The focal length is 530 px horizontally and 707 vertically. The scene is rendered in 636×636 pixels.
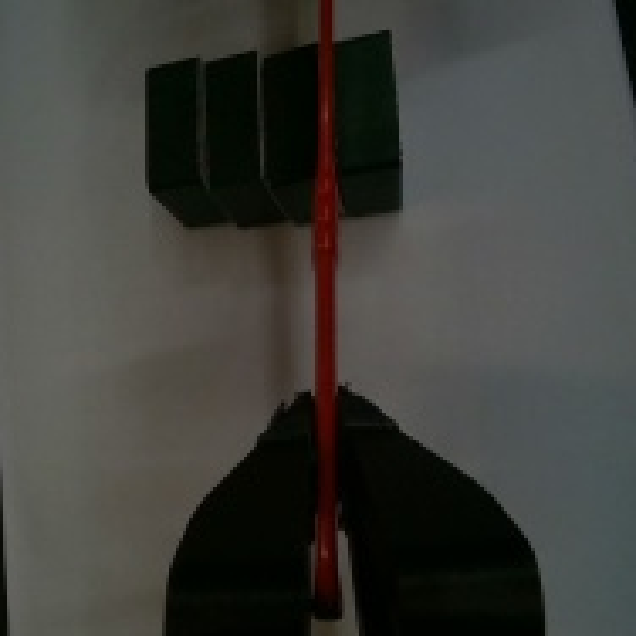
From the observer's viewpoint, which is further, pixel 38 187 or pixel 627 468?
pixel 38 187

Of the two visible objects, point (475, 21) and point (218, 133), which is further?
point (475, 21)

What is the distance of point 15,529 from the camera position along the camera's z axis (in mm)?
228

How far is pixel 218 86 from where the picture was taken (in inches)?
7.81

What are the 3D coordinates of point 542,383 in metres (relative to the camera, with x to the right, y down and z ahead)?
(0.086, 0.019, 0.207)

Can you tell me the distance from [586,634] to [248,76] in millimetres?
195

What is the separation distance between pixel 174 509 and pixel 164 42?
16.4cm

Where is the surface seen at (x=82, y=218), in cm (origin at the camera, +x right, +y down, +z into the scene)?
(-11.2, -3.6, 24.8)

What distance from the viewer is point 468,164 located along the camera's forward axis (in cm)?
22.4

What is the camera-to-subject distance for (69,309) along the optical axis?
0.794 feet

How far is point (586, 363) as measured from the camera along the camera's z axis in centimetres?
20.6

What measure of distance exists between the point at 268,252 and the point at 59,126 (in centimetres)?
12.1

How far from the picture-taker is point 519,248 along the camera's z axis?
21.6cm

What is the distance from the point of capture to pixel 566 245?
0.21m

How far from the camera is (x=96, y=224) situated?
24.6cm

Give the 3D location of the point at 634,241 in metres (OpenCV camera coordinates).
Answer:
(0.121, -0.022, 0.210)

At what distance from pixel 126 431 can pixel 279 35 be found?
15.0 cm

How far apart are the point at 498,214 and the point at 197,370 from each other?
134 millimetres

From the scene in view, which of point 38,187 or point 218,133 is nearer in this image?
point 218,133

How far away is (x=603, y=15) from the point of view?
0.736 feet

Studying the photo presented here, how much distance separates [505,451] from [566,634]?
0.05m
